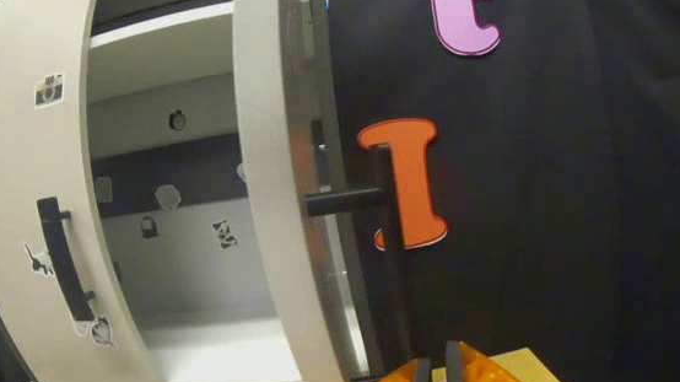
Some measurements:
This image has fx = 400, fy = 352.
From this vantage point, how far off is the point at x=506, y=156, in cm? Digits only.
32.7

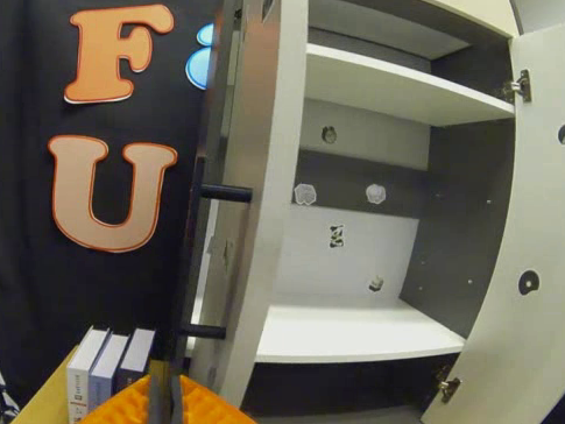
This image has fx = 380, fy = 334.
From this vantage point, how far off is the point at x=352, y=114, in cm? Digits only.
45.5

